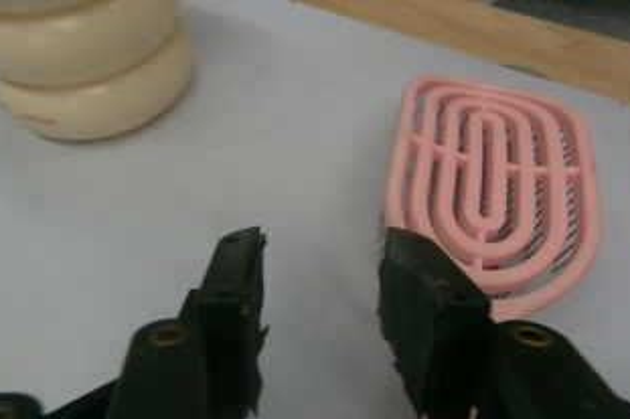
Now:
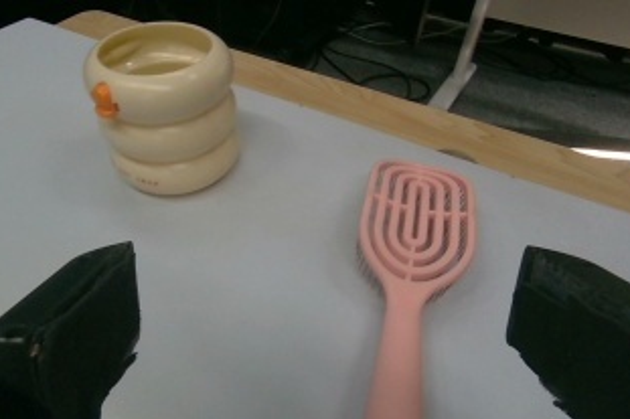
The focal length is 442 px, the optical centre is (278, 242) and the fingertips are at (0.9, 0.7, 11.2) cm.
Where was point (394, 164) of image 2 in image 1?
[441, 84]
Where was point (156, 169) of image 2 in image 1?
[55, 97]
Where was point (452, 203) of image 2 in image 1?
[549, 150]
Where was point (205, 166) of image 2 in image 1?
[137, 91]
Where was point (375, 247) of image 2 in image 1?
[415, 232]
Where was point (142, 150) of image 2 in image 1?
[21, 65]
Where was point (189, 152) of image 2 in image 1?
[104, 65]
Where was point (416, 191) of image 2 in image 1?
[482, 129]
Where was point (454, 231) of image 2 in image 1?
[558, 203]
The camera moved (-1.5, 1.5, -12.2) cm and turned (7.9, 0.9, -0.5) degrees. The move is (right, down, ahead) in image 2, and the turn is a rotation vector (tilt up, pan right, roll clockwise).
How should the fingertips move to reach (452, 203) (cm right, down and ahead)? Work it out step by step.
Same point in image 1: (549, 150)
Lens distortion: small
With the camera's turn undone = (549, 150) rotated by (-7.9, -0.9, 0.5) degrees = (535, 215)
Shift in x = 535 - 452 = 83 px
Pixels from centre = 535 - 278 = 257 px
Depth = (focal length * move right - pixels from centre * move ahead) / shift = (442 * (-1.5) - 257 * (-12.2)) / 83 = (-663 - (-3135.4)) / 83 = 2472.4 / 83 = 29.8 cm
Right of the camera = (x - centre x) * depth / focal length = (452 - 278) * 29.8 / 442 = 11.7 cm
Down from the camera = (y - centre y) * depth / focal length = (203 - 242) * 29.8 / 442 = -2.6 cm
Offset = (right, down, depth) - fingertips = (11.7, -2.6, 29.8) - (0.9, 0.7, 11.2) = (10.8, -3.3, 18.6) cm
Between the fingers? no
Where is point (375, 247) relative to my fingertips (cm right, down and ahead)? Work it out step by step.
Same point in image 1: (415, 232)
Lens distortion: small
With the camera's turn undone = (415, 232) rotated by (-7.9, -0.9, 0.5) degrees = (408, 294)
Shift in y = 294 - 247 = 47 px
Pixels from centre = 294 - 242 = 52 px
Depth = (focal length * move down - pixels from centre * move ahead) / shift = (442 * 1.5 - 52 * (-12.2)) / 47 = (663 - (-634.4)) / 47 = 1297.4 / 47 = 27.6 cm
Right of the camera = (x - centre x) * depth / focal length = (375 - 278) * 27.6 / 442 = 6.1 cm
Down from the camera = (y - centre y) * depth / focal length = (247 - 242) * 27.6 / 442 = 0.3 cm
Offset = (right, down, depth) - fingertips = (6.1, 0.3, 27.6) - (0.9, 0.7, 11.2) = (5.2, -0.4, 16.4) cm
Between the fingers? no
